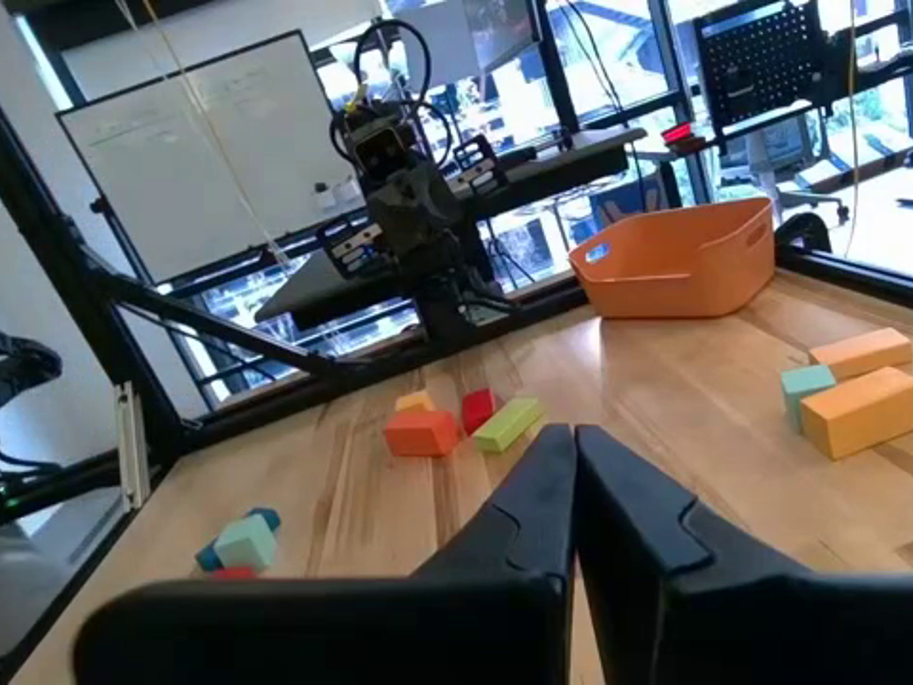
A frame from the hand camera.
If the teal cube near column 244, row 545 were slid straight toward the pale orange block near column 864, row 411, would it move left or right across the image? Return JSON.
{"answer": "right"}
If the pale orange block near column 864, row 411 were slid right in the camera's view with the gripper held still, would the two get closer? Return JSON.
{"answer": "no"}
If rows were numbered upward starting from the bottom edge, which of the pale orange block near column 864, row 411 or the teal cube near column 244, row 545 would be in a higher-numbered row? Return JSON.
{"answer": "the pale orange block"}
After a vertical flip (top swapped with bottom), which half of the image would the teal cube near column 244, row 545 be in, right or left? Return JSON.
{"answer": "left"}
